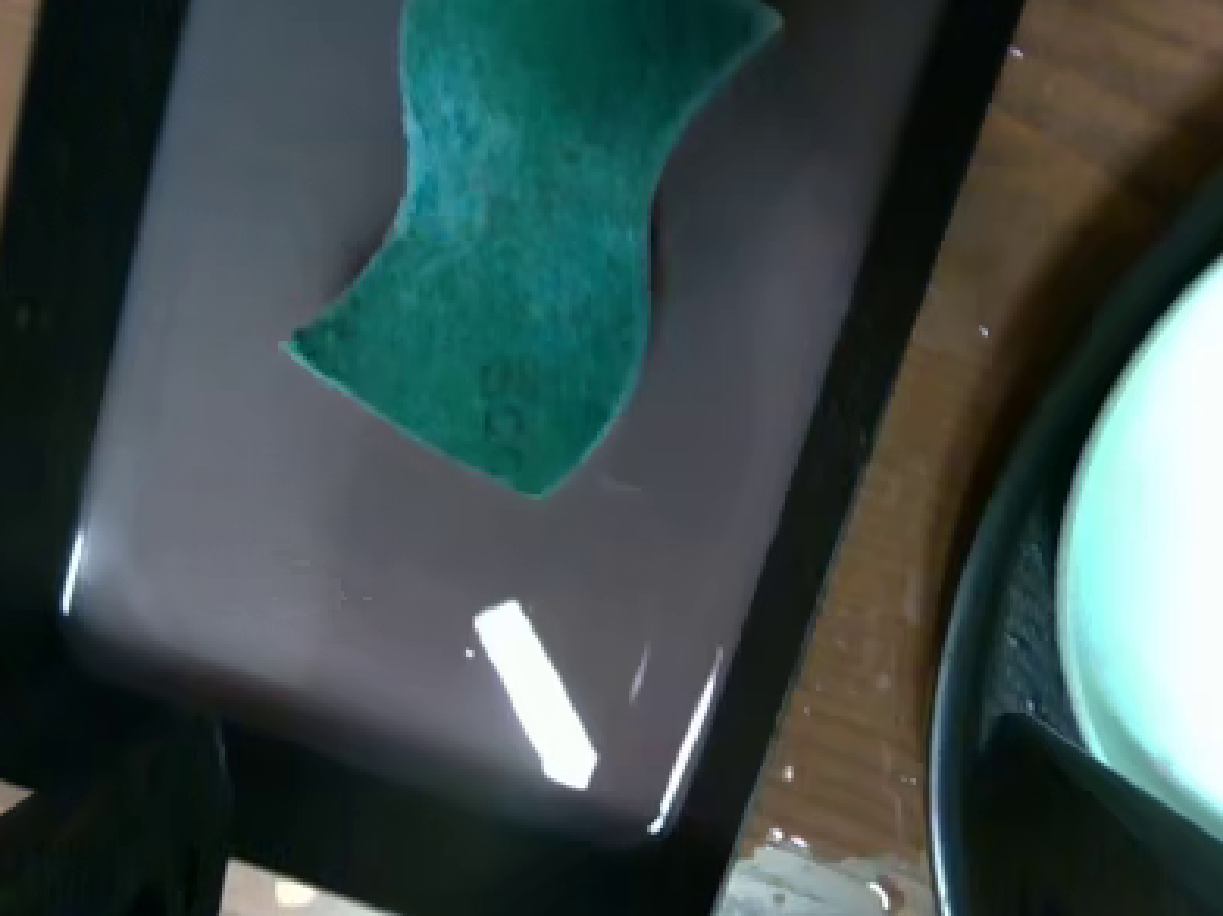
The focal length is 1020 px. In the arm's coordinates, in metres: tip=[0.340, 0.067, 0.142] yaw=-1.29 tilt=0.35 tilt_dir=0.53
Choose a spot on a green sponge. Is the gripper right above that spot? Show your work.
Green sponge: pixel (527, 186)
Spot straight below the gripper: (650, 471)
Error right in the image ≈ -0.025 m
Error up in the image ≈ 0.064 m
Image right, in the arm's axes = (cos(yaw), sin(yaw)) = (cos(-1.29), sin(-1.29)) = (0.277, -0.961)
Image up, in the arm's axes = (-sin(yaw), cos(yaw)) = (0.961, 0.277)
Move = error right × image right + error up × image up = -0.025 × (0.277, -0.961) + 0.064 × (0.961, 0.277) = (0.055, 0.042) m
New position = tip + move = (0.340, 0.067) + (0.055, 0.042) = (0.395, 0.109) m
Length of the move = √(0.055² + 0.042²) = 0.069 m
Lined up (within 0.02 m)? 0.069 ≥ 0.02, so no
